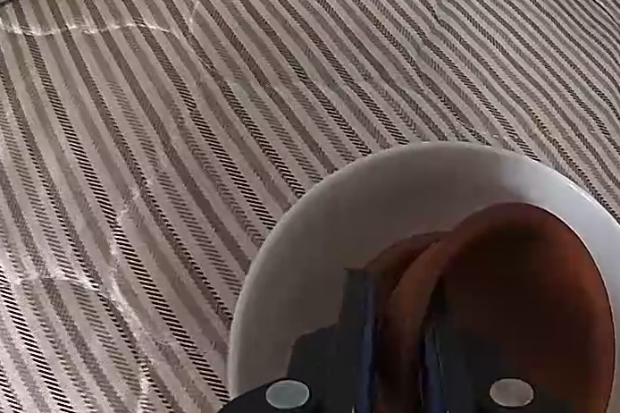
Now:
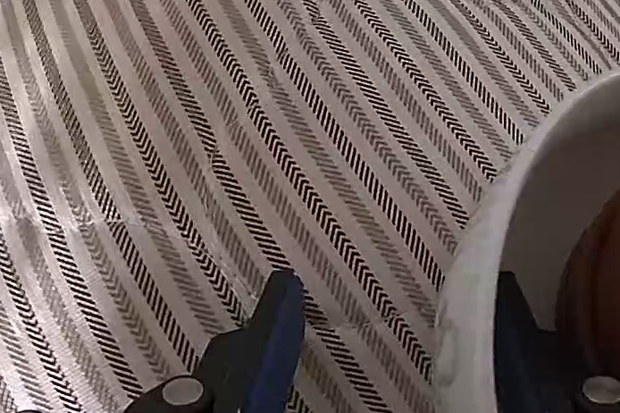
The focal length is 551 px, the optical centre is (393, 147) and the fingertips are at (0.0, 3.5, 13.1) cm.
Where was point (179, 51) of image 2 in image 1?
[89, 145]
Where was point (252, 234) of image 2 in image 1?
[144, 288]
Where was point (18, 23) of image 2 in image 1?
out of view
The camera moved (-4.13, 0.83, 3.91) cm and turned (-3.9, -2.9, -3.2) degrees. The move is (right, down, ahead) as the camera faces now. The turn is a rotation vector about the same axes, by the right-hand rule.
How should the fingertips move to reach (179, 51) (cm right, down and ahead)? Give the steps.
In image 1: (89, 145)
Lens distortion: too large to triangulate
Depth ≈ 14.7 cm
Right of the camera ≈ -6.1 cm
Down from the camera ≈ -2.7 cm
From the fingertips = (right, down, depth) − fingertips = (-6.1, -2.7, 14.7) − (0.0, 3.5, 13.1) = (-6.1, -6.2, 1.6) cm
Is that point where the fingertips would close? no
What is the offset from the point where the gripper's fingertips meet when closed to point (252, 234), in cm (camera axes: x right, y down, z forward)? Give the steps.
In image 1: (144, 288)
Lens distortion: too large to triangulate
Depth ≈ 13.1 cm
Right of the camera ≈ -3.5 cm
Down from the camera ≈ 2.1 cm
From the fingertips = (right, down, depth) − fingertips = (-3.5, 2.1, 13.1) − (0.0, 3.5, 13.1) = (-3.5, -1.4, 0.0) cm
Is that point where the fingertips would close? maybe
